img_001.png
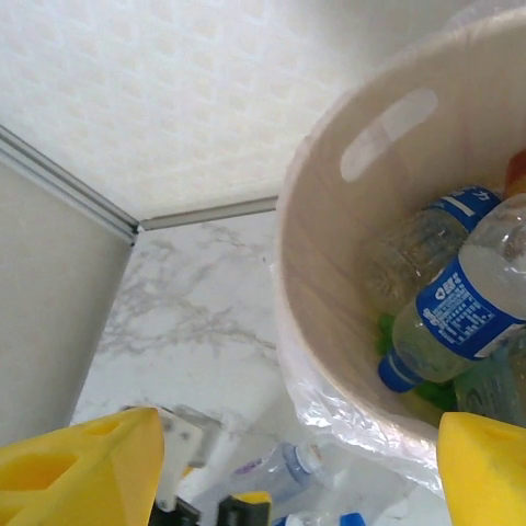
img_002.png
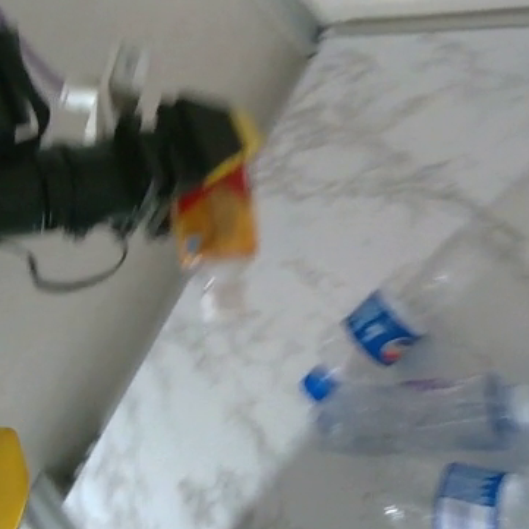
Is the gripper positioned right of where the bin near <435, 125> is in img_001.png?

No

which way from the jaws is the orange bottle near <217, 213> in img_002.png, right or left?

Left

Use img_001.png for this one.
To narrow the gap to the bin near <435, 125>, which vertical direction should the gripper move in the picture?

Up

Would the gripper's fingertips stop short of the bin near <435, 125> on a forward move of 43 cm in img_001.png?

No

